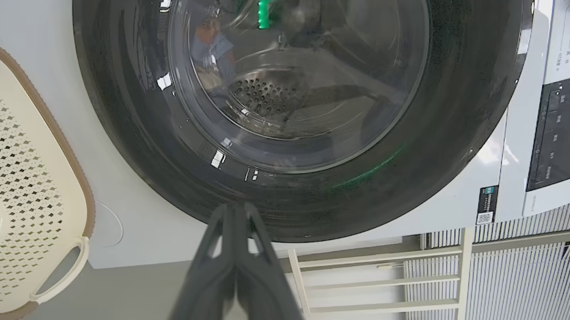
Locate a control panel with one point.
x=562, y=127
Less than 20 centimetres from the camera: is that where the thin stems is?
not in frame
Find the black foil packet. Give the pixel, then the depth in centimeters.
not in this picture
